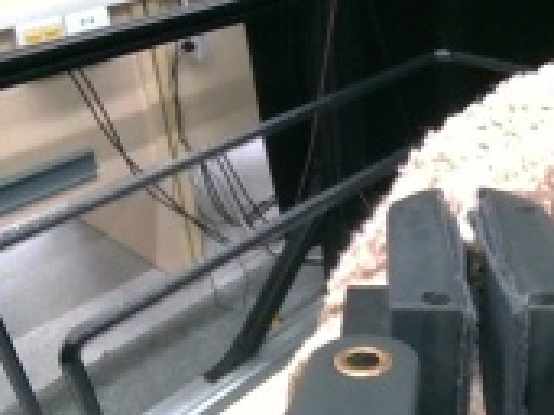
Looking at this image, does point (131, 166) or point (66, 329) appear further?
point (66, 329)

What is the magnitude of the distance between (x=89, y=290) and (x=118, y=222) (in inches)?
8.22

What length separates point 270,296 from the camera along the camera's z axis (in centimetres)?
142.9

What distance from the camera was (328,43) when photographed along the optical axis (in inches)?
50.85

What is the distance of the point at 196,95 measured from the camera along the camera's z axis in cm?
156.4

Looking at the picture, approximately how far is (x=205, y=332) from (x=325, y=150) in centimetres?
48.8

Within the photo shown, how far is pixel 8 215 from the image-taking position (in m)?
1.422

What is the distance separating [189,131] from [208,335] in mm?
446

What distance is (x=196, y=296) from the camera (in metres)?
1.703

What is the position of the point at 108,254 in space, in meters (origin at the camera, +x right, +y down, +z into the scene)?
(-0.427, 0.122, 1.920)

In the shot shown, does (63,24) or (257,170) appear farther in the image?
(257,170)

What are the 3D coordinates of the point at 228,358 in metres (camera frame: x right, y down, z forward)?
(-0.092, 0.303, 1.444)

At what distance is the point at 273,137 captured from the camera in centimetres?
144.1

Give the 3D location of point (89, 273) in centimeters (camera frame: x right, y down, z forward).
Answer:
(-45.8, 16.6, 184.7)

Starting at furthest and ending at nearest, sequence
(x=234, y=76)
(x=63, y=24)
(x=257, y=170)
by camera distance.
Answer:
(x=257, y=170)
(x=234, y=76)
(x=63, y=24)

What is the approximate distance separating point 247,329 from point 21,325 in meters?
0.568

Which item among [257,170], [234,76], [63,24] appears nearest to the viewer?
[63,24]

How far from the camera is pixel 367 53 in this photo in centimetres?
135.2

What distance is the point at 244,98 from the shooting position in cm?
165.6

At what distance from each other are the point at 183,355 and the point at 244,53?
2.203 ft

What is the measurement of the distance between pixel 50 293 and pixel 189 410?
589mm

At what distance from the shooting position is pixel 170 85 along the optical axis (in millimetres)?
1512

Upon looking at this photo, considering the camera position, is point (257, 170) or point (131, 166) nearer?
point (131, 166)
